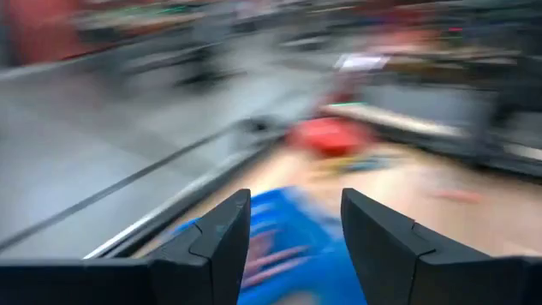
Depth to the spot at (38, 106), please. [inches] 113.0 in.
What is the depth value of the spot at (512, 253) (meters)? 0.361 m.
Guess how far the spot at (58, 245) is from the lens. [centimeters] 136.5 cm.
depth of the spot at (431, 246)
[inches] 2.5 in.
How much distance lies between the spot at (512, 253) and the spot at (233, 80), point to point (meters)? 3.951 m.
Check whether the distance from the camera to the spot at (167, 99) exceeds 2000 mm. Yes.
